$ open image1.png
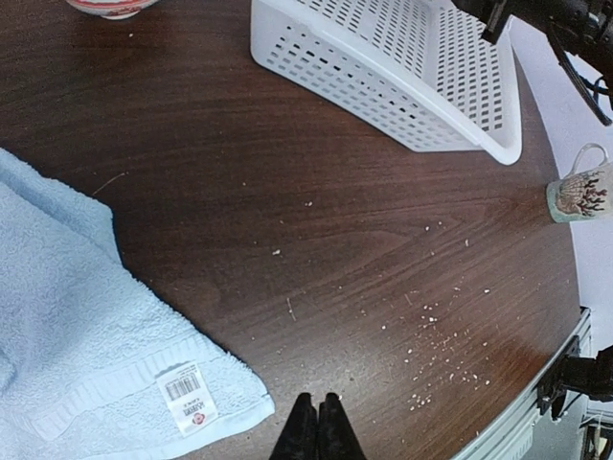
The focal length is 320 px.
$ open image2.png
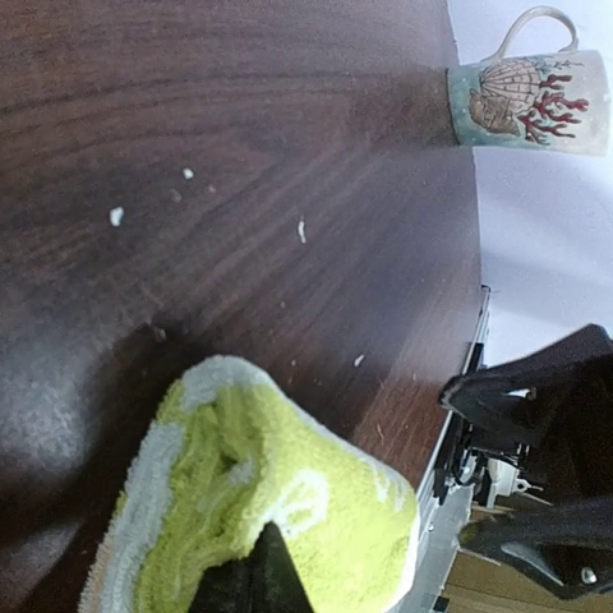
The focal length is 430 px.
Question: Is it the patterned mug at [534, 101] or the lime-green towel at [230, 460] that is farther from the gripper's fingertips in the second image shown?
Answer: the patterned mug

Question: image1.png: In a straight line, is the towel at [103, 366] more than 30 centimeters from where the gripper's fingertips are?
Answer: nope

